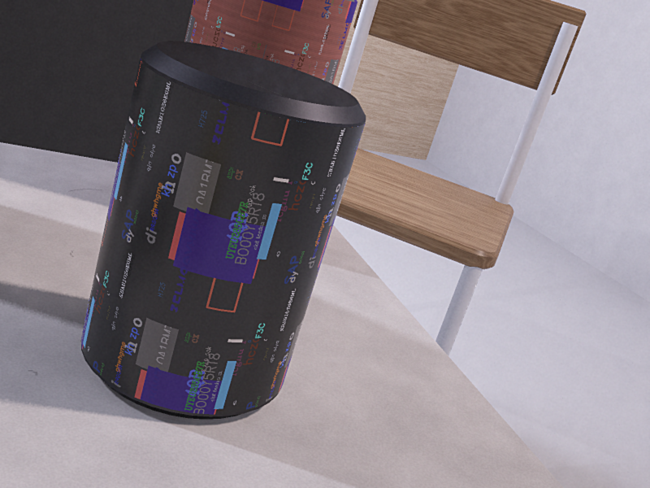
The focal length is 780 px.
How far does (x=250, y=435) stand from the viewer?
0.848 feet

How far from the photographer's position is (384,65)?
3.743 m

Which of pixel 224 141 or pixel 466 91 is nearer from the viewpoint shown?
pixel 224 141

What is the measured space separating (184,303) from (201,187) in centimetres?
3.7

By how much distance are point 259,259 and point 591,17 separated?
332.8 cm

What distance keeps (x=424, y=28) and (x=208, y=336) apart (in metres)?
1.393

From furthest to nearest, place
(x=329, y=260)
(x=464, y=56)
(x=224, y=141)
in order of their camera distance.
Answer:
(x=464, y=56) → (x=329, y=260) → (x=224, y=141)

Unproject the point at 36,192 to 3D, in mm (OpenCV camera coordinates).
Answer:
(-147, -26, 399)

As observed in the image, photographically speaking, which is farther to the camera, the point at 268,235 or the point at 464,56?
the point at 464,56

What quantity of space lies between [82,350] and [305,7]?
0.203 metres

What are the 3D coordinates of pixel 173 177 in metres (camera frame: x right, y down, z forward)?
(-0.044, -0.019, 0.228)

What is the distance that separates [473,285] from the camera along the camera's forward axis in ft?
4.051

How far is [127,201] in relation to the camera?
0.240 meters

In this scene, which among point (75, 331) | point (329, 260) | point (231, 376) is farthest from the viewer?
point (329, 260)

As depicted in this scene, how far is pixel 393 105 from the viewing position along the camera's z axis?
3863 mm

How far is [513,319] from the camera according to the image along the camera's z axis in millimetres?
2309

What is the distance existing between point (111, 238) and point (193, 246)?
3.3cm

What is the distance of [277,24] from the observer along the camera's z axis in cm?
38.1

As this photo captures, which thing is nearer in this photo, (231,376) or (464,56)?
(231,376)

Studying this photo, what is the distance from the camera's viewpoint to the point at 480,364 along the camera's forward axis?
6.391 feet

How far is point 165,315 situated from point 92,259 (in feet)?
0.394

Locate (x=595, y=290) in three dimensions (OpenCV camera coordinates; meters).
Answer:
(0.976, 0.168, 2.819)

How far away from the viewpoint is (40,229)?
1.176 feet
